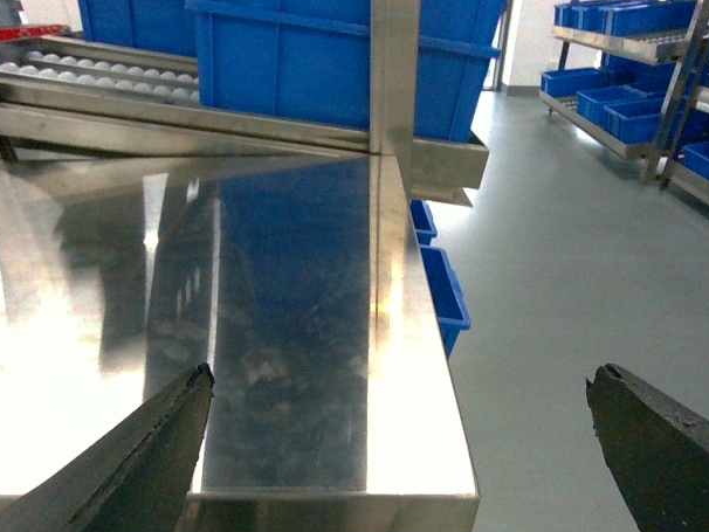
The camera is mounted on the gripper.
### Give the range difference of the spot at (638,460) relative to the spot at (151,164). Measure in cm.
-61.3

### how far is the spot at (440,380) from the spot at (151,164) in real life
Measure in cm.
58.1

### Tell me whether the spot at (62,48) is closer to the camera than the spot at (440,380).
No.

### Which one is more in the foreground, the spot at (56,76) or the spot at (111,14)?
spot at (56,76)

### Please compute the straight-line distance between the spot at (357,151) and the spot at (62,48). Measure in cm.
82.9

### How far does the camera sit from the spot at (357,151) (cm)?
75.3

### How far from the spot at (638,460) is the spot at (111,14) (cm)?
135.8

